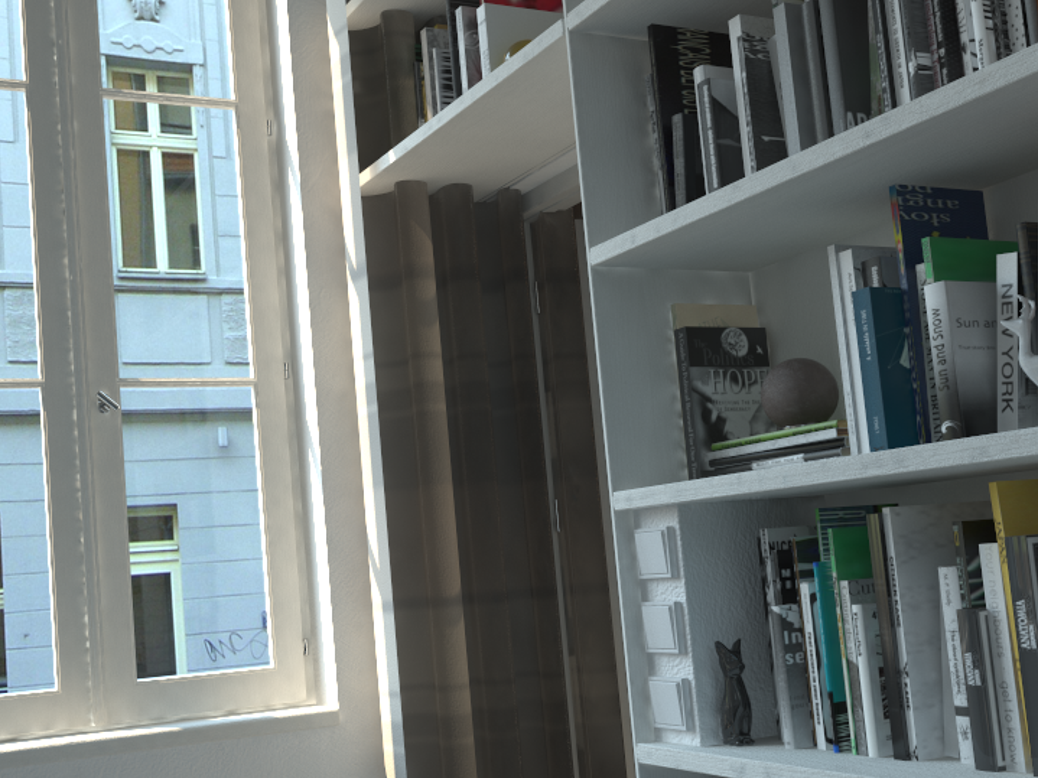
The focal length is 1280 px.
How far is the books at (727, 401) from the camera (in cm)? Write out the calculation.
Edge pixels: (717, 325), (730, 469)
Real span ~ 22.3 cm
Apparent span = sqrt((730 - 717)**2 + (469 - 325)**2) = 145 px
Depth = focal length * real span / apparent span = 1280 * 22.3 / 145 = 196.9 cm
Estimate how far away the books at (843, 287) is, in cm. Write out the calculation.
Edge pixels: (860, 246), (860, 453)
Real span ~ 27.1 cm
Apparent span = 453 - 246 = 207 px
Depth = focal length * real span / apparent span = 1280 * 27.1 / 207 = 167.6 cm
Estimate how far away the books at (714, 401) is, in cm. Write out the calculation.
Edge pixels: (699, 303), (717, 472)
Real span ~ 26.4 cm
Apparent span = sqrt((717 - 699)**2 + (472 - 303)**2) = 170 px
Depth = focal length * real span / apparent span = 1280 * 26.4 / 170 = 198.8 cm
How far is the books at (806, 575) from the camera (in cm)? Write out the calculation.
Edge pixels: (795, 539), (816, 736)
Real span ~ 27.2 cm
Apparent span = sqrt((816 - 795)**2 + (736 - 539)**2) = 198 px
Depth = focal length * real span / apparent span = 1280 * 27.2 / 198 = 175.8 cm
